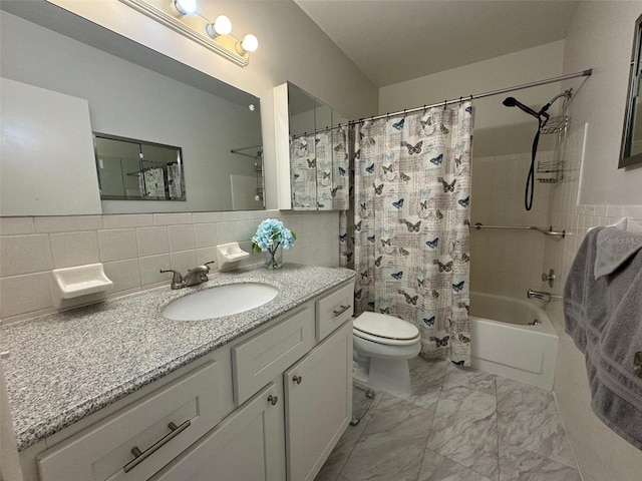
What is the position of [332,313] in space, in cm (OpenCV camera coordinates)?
(5, 30, 108)

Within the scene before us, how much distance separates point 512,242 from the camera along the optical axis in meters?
2.38

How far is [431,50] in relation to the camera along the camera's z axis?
2098 mm

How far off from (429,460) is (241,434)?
102 centimetres

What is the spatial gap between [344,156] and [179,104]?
4.05 ft

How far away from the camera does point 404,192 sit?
188cm

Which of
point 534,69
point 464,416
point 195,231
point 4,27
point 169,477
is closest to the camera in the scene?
point 169,477

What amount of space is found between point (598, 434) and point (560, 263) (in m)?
1.03

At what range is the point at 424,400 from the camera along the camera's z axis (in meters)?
1.59

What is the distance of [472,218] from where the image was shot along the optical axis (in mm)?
2521

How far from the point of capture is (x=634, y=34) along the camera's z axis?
912 mm

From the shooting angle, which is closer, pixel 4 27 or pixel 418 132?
pixel 4 27

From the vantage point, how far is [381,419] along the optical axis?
1.46 m

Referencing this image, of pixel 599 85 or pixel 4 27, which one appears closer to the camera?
pixel 4 27

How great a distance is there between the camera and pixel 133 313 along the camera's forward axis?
0.78 meters

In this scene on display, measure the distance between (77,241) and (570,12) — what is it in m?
2.91

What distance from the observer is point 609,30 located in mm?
1151

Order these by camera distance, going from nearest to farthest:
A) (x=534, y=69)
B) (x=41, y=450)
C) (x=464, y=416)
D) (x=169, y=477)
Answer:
(x=41, y=450), (x=169, y=477), (x=464, y=416), (x=534, y=69)

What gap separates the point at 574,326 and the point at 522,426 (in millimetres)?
891

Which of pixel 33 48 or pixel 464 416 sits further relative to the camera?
pixel 464 416

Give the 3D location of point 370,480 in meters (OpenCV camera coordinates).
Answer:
(0.22, 1.04, 1.14)

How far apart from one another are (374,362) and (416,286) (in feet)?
2.01

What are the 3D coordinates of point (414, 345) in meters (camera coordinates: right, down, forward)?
(0.56, 0.62, 1.57)
